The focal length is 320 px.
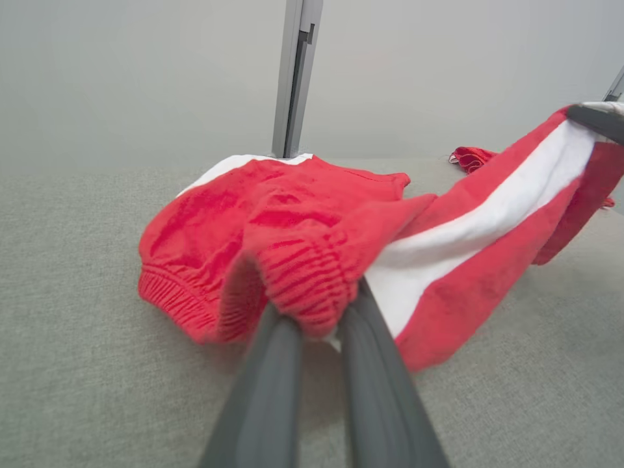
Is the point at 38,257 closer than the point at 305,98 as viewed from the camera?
Yes

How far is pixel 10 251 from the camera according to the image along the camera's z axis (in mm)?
223

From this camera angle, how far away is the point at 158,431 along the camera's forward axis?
0.153 meters

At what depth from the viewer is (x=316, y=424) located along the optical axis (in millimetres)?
165

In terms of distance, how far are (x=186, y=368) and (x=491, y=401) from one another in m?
0.179

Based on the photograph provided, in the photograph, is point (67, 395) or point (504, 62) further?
point (504, 62)

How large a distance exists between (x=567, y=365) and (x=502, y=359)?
0.172 feet

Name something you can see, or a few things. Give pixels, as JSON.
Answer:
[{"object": "garment", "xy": [277, 220]}]

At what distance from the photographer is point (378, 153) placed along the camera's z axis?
83.0 centimetres

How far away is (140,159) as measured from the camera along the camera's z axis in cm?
63.9

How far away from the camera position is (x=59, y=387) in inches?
6.28

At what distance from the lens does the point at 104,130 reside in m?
0.588

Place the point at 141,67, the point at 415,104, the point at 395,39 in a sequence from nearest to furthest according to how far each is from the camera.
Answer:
the point at 141,67 < the point at 395,39 < the point at 415,104

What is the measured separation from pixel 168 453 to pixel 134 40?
0.602 m

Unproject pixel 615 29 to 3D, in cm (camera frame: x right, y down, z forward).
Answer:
(85.4, -57.7, 80.3)

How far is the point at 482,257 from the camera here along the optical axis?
0.159 metres

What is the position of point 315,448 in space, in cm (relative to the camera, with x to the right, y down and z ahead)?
(0.2, 10.5, 15.7)

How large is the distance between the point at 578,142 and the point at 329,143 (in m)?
0.597
